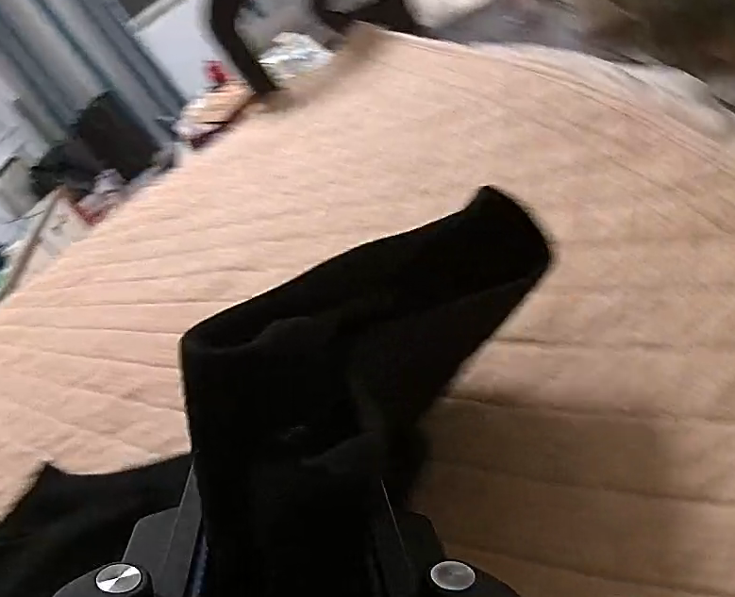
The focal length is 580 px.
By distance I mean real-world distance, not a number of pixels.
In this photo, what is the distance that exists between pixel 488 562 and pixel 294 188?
352mm

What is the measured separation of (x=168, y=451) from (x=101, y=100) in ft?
13.285

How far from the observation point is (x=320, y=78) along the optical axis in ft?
2.156

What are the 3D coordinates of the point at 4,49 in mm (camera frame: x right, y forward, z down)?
(-2622, 3435, -1921)

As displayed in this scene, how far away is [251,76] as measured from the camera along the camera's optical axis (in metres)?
0.677

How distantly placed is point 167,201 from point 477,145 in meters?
0.381

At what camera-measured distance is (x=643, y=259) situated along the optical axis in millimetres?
241

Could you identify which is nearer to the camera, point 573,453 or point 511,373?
point 573,453

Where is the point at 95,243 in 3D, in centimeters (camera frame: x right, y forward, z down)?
(-32.4, 64.4, -6.9)

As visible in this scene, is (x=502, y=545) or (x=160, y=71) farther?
(x=160, y=71)

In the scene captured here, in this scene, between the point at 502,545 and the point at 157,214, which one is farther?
the point at 157,214

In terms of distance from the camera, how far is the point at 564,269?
0.261 meters

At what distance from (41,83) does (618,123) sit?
4499 millimetres

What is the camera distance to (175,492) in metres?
0.255

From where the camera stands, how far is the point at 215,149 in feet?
2.168

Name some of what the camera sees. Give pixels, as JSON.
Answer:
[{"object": "pants", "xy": [284, 443]}]

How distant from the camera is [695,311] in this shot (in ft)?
0.682

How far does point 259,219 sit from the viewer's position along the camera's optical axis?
0.456m
